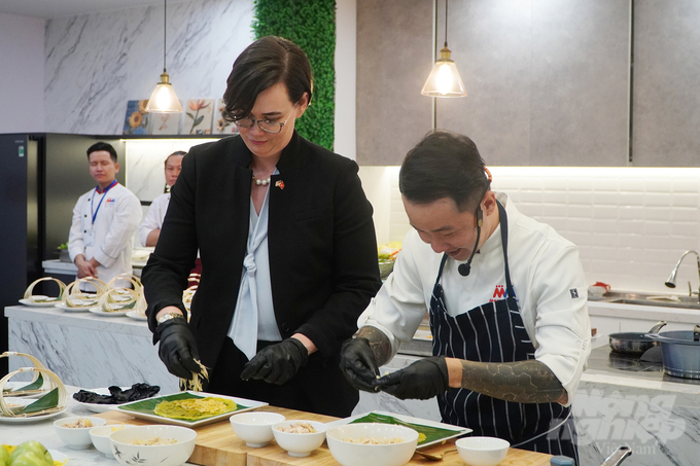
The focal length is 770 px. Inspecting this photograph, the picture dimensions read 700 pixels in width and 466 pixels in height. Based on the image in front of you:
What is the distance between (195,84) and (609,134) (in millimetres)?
3442

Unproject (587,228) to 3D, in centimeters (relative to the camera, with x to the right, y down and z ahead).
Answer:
(160, -3, 519)

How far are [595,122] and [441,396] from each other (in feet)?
11.2

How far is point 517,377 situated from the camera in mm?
1540

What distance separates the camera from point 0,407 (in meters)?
1.97

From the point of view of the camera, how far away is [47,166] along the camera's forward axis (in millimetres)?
6633

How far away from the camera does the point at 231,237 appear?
1.98 metres

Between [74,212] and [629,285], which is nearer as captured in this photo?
[629,285]

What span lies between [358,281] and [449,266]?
32 centimetres

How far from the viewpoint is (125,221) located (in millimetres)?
5844

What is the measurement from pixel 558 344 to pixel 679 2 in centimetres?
370

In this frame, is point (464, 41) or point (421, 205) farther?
point (464, 41)

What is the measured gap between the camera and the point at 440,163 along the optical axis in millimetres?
1563

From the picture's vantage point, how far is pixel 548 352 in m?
1.56

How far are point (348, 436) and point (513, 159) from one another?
3827mm

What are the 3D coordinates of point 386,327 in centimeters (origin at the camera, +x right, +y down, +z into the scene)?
(9, 23, 188)

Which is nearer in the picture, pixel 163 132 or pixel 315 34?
pixel 315 34

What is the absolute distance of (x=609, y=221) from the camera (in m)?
5.11

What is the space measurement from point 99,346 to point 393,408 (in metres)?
1.60

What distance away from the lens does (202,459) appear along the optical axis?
5.32 ft

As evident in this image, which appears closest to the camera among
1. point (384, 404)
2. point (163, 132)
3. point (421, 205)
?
point (421, 205)

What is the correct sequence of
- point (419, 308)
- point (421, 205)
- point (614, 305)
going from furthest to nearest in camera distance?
1. point (614, 305)
2. point (419, 308)
3. point (421, 205)

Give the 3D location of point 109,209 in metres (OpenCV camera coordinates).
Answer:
(-1.85, -0.18, 5.93)
